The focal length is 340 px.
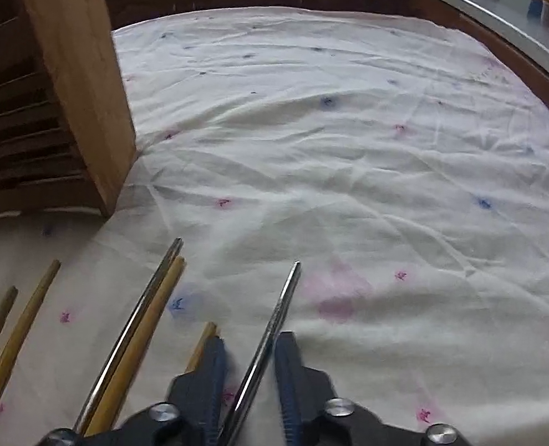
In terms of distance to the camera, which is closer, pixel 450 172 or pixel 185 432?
pixel 185 432

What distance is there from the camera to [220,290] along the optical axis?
0.140 metres

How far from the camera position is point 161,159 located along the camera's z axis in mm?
201

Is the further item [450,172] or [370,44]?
[370,44]

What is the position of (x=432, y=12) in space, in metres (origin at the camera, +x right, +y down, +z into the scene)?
(0.416, -0.551, 0.691)

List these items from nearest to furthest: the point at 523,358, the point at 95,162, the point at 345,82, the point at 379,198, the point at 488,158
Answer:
the point at 523,358 → the point at 95,162 → the point at 379,198 → the point at 488,158 → the point at 345,82

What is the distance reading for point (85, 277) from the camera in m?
0.144

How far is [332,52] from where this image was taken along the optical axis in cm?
31.8

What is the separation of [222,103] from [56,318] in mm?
186

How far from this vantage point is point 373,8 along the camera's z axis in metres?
0.956

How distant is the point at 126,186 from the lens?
185 millimetres

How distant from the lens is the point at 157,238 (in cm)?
15.9

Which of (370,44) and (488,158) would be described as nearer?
(488,158)

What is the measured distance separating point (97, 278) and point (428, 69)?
0.345 meters

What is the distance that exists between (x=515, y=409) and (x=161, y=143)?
243 millimetres

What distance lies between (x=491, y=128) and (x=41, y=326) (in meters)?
0.330

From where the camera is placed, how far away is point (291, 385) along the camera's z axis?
0.086 metres

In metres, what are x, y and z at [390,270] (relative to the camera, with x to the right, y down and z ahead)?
(0.052, 0.020, 0.146)

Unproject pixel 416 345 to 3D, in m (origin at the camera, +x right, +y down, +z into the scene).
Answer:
(0.057, 0.047, 0.121)

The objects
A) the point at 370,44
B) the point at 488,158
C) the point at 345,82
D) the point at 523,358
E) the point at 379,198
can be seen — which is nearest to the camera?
the point at 523,358

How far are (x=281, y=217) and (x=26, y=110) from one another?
0.134 meters

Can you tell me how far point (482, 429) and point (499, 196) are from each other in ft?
0.456

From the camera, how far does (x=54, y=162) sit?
14.4cm
